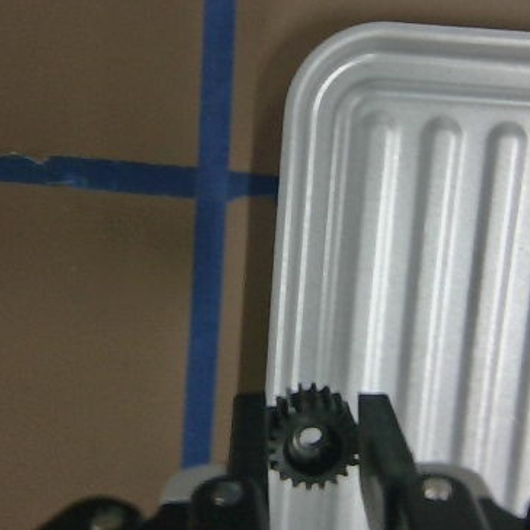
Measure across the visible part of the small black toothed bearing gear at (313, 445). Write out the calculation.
True size ≈ 2.1 cm
Edges: (313, 385), (313, 484)
Size in pixels = 484 - 385 = 99 px
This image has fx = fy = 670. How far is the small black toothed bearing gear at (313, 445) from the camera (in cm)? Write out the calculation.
Distance from the camera = focal length × true size / size in pixels = 670 × 2.1 / 99 = 14.2 cm
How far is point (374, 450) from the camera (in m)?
0.13
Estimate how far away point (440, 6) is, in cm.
20.4
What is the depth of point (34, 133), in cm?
21.2
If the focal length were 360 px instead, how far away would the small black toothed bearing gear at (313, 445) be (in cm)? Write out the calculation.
Distance from the camera = focal length × true size / size in pixels = 360 × 2.1 / 99 = 7.6 cm
